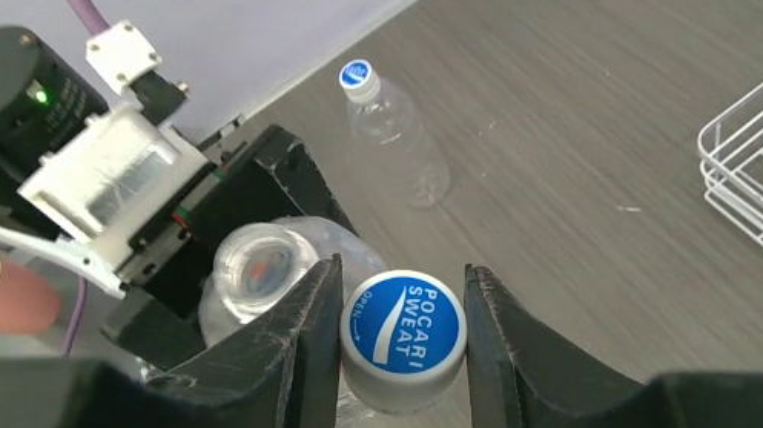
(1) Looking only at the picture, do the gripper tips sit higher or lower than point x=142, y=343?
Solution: Higher
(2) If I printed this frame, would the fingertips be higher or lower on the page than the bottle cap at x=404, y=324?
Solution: Higher
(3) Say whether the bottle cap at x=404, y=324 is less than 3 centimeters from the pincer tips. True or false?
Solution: True
